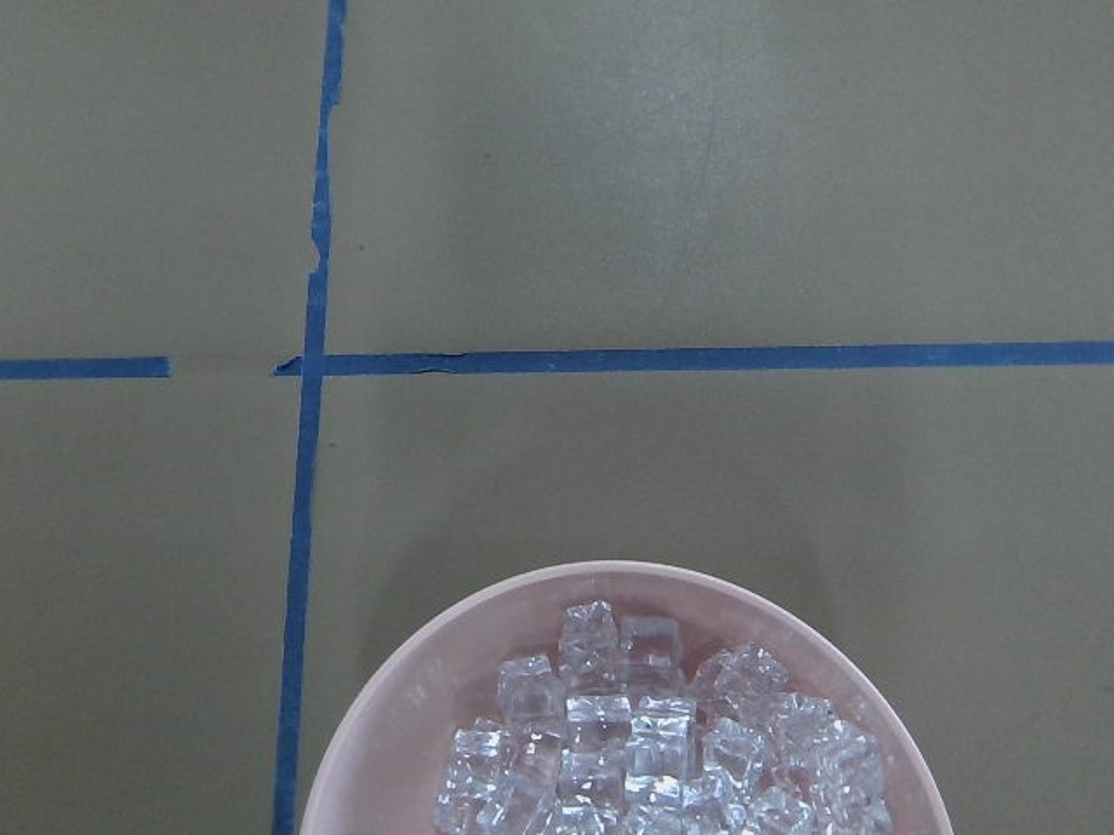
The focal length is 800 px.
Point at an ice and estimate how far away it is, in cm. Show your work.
Pixel: (589, 635)
Edges: (559, 647), (617, 647)
Apparent size = 617 - 559 = 58 px
Real size ~ 2.2 cm
Distance from the camera = focal length * real size / apparent size = 800 * 2.2 / 58 = 30.3 cm
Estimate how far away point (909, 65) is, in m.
0.377
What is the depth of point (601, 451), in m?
0.363
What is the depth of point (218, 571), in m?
0.373
